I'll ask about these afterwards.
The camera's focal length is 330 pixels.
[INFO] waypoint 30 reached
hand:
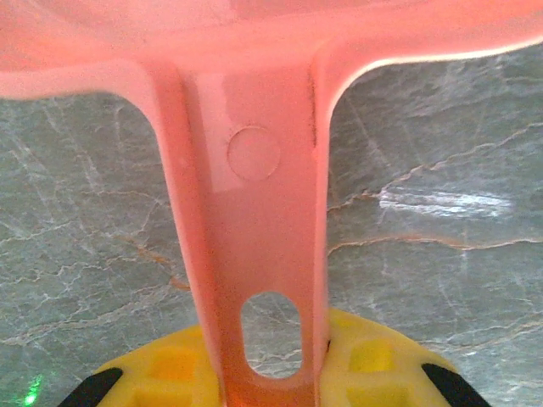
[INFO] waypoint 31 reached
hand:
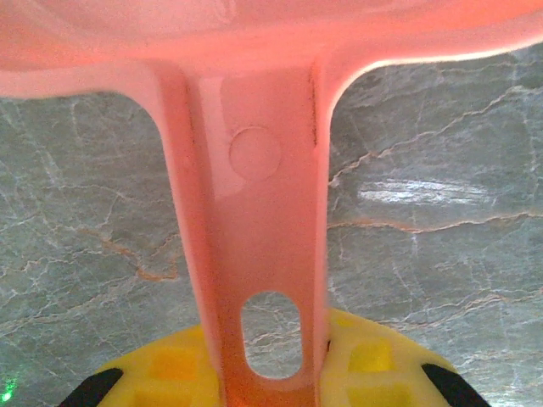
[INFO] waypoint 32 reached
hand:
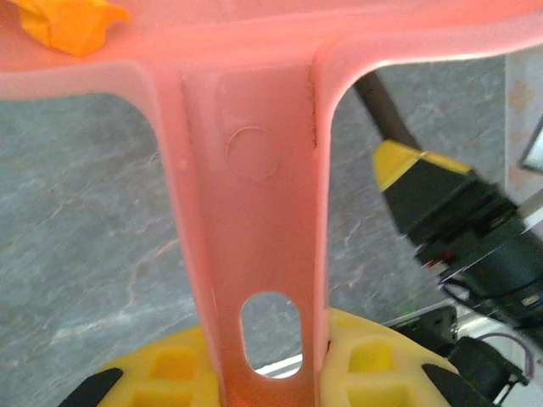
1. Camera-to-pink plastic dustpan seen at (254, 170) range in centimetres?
6.1 centimeters, roughly.
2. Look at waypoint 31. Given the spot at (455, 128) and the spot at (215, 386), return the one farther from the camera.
That's the spot at (455, 128).
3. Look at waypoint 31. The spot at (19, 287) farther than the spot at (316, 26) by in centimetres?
by 4.4 centimeters
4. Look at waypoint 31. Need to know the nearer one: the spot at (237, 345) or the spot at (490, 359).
The nearer one is the spot at (237, 345).
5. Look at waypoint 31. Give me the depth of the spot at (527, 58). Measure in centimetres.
7.8 centimeters, roughly.
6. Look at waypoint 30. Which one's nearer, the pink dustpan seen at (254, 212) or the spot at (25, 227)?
The pink dustpan seen at (254, 212) is the nearer one.
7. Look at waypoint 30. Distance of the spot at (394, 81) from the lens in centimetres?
That's 7.7 centimeters.
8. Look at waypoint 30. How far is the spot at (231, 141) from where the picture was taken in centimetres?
The camera is 6.7 centimeters from the spot at (231, 141).
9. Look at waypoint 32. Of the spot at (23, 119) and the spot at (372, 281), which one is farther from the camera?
The farther one is the spot at (372, 281).
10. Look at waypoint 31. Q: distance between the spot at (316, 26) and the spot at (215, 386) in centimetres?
It's about 7.9 centimeters.
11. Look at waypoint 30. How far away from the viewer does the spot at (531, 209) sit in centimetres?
The depth is 8.8 centimeters.
